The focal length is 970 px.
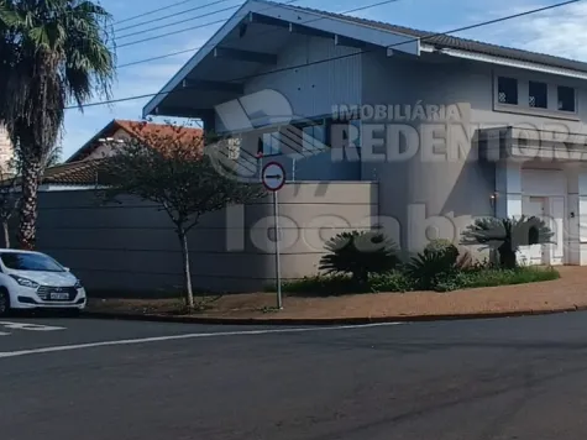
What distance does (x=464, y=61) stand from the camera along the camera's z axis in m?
23.9

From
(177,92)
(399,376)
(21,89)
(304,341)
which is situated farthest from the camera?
(177,92)

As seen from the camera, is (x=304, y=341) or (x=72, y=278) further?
(x=72, y=278)

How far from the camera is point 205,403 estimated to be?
374 inches

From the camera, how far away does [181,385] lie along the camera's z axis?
1069 cm

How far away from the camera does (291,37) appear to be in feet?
87.2

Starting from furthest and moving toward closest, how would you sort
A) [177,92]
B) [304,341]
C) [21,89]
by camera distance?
[177,92] > [21,89] > [304,341]

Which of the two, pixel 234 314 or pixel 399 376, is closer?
pixel 399 376

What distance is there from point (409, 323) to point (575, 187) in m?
10.4

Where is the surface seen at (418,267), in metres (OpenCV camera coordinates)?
(2.66, 1.02, 20.63)

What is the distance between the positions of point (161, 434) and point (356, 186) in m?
14.7

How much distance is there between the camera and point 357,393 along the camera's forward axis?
31.2ft

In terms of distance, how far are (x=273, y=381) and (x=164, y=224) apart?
1483 cm

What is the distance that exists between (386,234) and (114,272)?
27.5 ft

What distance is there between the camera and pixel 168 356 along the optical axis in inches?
520

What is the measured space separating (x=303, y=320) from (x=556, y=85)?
12.3 meters

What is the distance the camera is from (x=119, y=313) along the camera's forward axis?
21.2 meters

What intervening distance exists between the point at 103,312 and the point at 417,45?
905cm

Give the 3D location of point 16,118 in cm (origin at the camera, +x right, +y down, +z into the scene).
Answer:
(-668, -251, 2458)

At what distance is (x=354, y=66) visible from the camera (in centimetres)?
2381

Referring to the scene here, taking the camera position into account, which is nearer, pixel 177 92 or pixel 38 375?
pixel 38 375

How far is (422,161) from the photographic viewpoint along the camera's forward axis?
2214 cm

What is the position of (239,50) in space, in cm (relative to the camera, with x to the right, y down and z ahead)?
(-151, -477, 2742)
